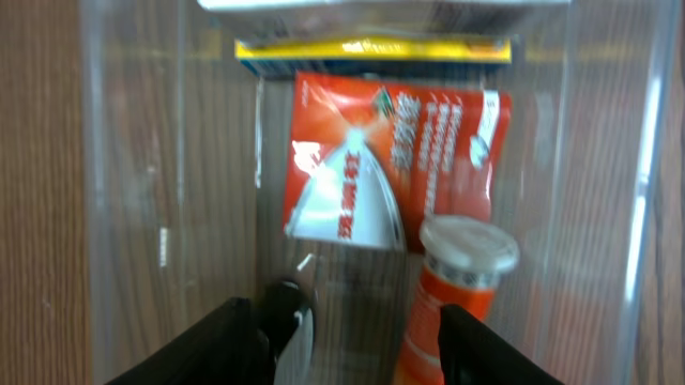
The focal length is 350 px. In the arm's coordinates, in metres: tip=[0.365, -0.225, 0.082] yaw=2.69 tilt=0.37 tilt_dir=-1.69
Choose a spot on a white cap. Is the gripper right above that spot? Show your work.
White cap: at (469, 245)
Where the gripper would land: (363, 241)
Offset right in the picture ~ 0.040 m
Offset up in the picture ~ 0.014 m
Picture right, in the arm's axes = (cos(yaw), sin(yaw)) = (cos(2.69), sin(2.69)) = (-0.900, 0.436)
Picture up, in the arm's axes = (-sin(yaw), cos(yaw)) = (-0.436, -0.900)
Move = offset right * picture right + offset up * picture up = 0.040 * (-0.900, 0.436) + 0.014 * (-0.436, -0.900) = (-0.042, 0.005) m
Target = tip + move = (0.365, -0.225) + (-0.042, 0.005) = (0.323, -0.220) m
Distance to move = sqrt((-0.042)**2 + 0.005**2) = 0.042 m
Lined up (within 0.02 m)? 0.042 >= 0.02, so no
